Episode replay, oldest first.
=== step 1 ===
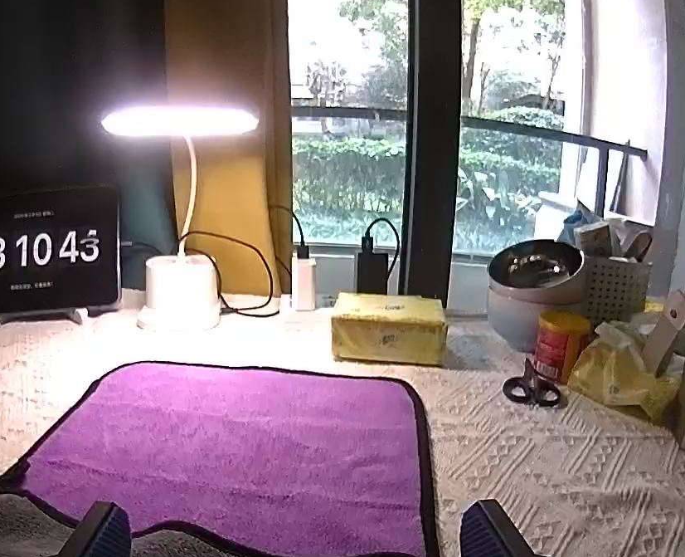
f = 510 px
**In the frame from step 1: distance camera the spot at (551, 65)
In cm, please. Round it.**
270 centimetres

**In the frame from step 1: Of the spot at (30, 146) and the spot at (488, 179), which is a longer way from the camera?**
the spot at (488, 179)

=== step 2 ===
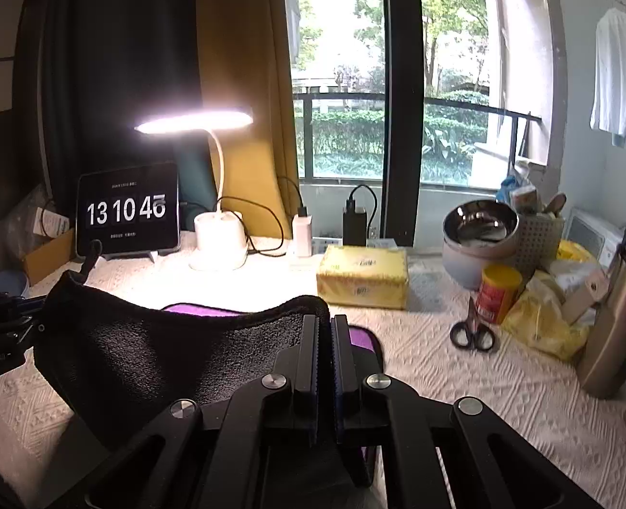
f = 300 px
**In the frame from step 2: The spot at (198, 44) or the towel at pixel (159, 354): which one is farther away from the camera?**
the spot at (198, 44)

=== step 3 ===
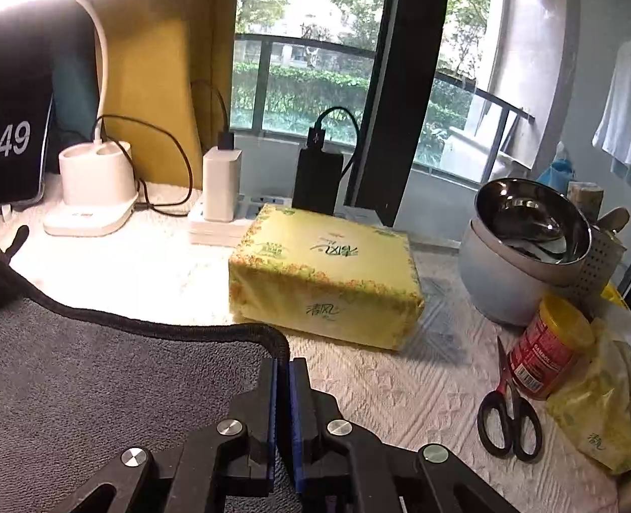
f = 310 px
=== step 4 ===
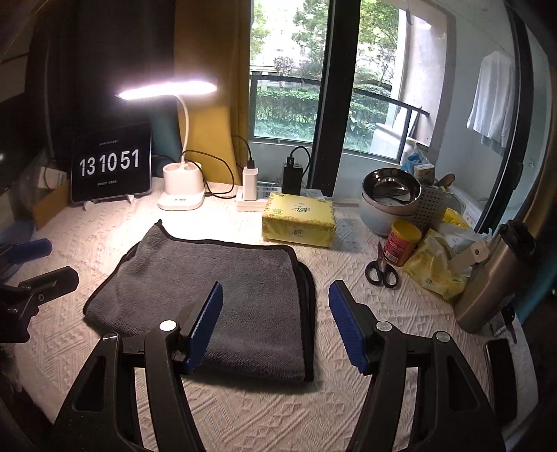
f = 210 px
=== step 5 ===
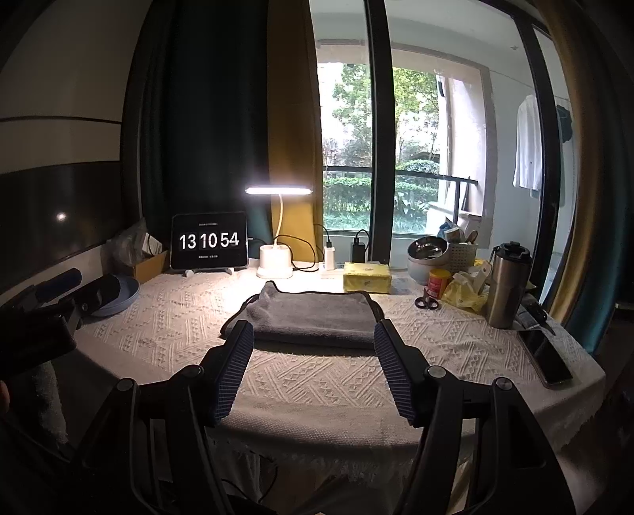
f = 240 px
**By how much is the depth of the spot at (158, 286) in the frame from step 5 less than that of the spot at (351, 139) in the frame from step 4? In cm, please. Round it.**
161 centimetres

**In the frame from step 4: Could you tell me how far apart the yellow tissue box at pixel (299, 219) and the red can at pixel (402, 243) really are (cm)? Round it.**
18 centimetres

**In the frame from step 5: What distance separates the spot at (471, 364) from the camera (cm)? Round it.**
31 centimetres

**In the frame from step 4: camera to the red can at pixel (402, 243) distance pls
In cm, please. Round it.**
31 centimetres

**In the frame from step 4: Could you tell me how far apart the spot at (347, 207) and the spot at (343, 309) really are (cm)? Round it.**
43 centimetres

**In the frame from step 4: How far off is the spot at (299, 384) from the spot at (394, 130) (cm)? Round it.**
249 centimetres

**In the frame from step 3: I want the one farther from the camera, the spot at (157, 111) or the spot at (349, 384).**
the spot at (157, 111)

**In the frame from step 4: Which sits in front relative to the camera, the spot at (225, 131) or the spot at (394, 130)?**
the spot at (225, 131)

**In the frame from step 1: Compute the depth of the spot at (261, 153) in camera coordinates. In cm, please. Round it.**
61 centimetres

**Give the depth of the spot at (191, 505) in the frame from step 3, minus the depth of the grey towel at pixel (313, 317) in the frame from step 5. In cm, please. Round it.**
-43 centimetres

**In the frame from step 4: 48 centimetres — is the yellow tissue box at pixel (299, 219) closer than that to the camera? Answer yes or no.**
yes

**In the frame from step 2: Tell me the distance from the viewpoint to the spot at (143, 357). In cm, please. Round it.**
14 centimetres

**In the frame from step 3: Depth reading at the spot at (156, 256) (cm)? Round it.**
24 centimetres

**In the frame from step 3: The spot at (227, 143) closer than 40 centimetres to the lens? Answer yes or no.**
yes

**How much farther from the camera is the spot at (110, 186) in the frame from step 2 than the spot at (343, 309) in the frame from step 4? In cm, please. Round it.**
41 centimetres

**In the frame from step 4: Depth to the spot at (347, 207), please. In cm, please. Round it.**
49 centimetres

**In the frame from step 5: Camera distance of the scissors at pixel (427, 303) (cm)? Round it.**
53 centimetres

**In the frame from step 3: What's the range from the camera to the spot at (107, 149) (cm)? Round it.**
27 centimetres

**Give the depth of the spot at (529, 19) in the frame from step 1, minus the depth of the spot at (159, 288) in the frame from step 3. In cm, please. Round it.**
242 centimetres

